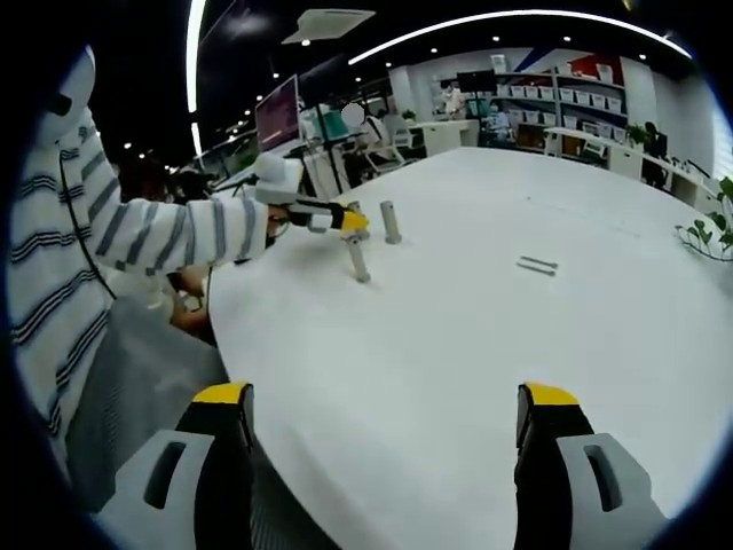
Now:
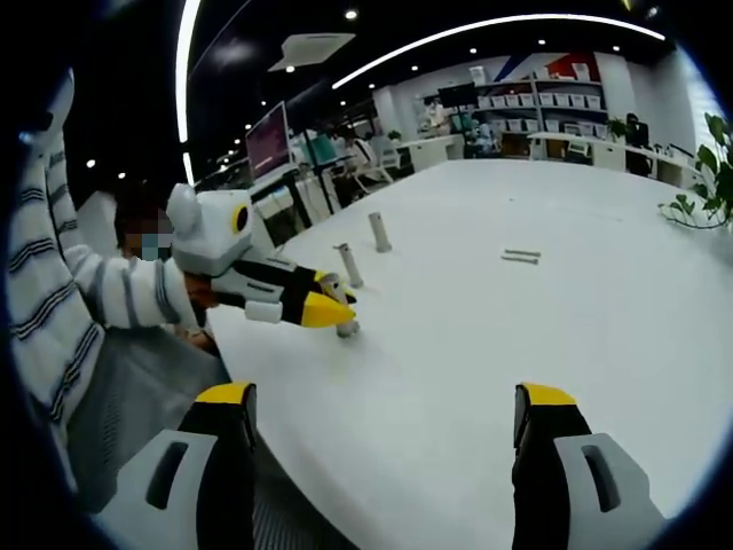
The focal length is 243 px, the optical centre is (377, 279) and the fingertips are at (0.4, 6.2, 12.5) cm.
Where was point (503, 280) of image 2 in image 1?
[516, 288]
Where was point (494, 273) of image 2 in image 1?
[507, 279]
